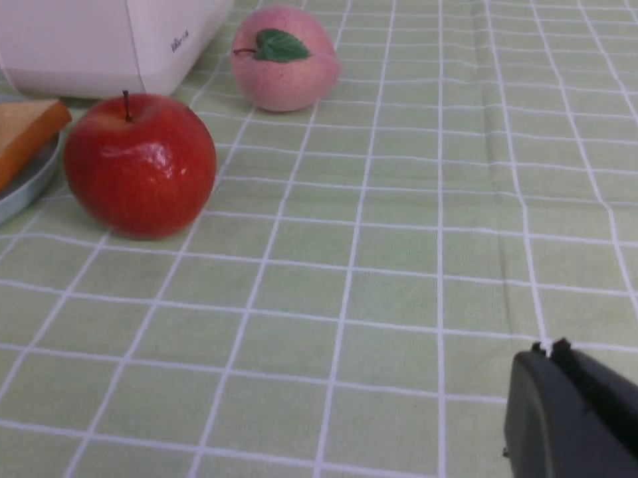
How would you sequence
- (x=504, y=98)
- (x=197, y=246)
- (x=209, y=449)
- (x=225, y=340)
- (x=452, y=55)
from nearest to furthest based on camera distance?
(x=209, y=449) → (x=225, y=340) → (x=197, y=246) → (x=504, y=98) → (x=452, y=55)

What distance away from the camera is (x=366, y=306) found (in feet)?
0.992

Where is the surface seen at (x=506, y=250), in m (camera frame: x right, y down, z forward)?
(0.103, 0.006, 0.334)

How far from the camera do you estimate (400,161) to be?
15.99 inches

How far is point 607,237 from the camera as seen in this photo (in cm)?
34.2

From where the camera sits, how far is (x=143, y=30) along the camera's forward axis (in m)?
0.405

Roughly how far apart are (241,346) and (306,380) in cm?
3.7

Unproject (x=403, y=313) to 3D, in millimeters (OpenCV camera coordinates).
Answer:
(42, 37, 299)

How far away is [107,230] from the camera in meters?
0.354

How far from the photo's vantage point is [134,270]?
1.070 feet

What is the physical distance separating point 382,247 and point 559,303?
0.096 meters

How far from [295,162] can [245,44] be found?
3.85 inches

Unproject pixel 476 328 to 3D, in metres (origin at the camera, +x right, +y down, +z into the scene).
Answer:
(0.076, 0.043, 0.290)

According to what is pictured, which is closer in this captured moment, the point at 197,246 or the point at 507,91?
the point at 197,246

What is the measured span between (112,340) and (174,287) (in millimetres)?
43

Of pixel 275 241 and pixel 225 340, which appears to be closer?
pixel 225 340

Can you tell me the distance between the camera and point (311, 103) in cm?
47.1

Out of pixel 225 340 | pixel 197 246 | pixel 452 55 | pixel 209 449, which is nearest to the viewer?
pixel 209 449

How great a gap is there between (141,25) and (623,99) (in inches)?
14.08

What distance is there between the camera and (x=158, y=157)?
0.308 m

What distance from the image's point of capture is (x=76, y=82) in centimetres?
43.3

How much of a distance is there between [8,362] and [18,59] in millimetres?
246

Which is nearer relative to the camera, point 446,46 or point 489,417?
point 489,417
